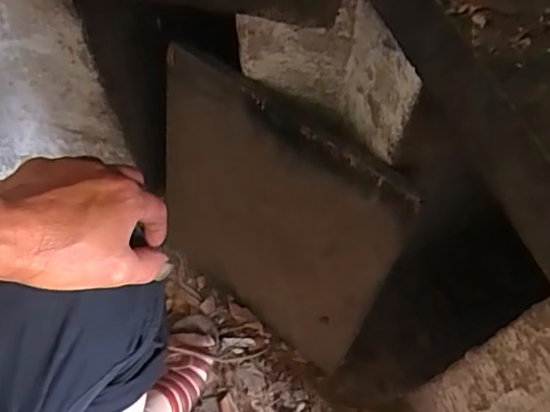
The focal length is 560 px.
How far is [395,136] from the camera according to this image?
16.49 inches

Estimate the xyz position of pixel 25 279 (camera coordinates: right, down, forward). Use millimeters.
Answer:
(-130, 38, 292)

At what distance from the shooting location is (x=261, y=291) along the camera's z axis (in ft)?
2.24

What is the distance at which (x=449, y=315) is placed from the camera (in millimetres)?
693

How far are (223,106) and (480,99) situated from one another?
31.1 centimetres

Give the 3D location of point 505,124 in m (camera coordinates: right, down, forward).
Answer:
(0.096, -0.034, 0.234)

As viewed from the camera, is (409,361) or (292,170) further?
(409,361)

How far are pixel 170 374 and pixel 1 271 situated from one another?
0.40 m

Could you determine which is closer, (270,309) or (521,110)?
(521,110)

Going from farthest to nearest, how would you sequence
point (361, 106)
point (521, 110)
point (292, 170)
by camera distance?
point (292, 170), point (361, 106), point (521, 110)

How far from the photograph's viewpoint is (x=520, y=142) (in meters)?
0.23

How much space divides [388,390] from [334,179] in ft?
1.06

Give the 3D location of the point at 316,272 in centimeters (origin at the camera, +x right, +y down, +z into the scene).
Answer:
(4.3, 6.7, 57.1)

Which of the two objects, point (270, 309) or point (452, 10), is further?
point (270, 309)

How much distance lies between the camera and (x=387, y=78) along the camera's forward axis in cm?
39.9

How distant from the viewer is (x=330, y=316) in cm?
60.5

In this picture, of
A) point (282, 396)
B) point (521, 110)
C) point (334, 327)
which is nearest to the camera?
point (521, 110)

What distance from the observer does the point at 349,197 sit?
479mm

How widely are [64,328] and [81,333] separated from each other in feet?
0.06

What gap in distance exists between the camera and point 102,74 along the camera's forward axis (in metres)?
0.56

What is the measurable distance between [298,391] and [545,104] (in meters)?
0.53

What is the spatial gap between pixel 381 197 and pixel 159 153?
317 mm

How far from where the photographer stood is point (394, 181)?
44.7cm
